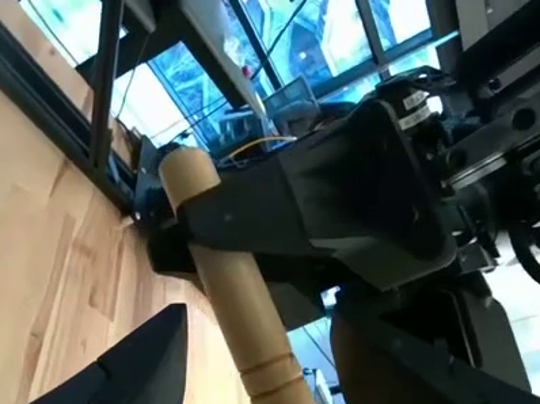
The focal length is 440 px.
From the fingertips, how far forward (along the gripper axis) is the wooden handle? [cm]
1.0 cm
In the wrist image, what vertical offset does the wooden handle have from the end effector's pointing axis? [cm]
0.8 cm down
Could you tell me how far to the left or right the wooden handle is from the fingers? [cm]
0.3 cm left
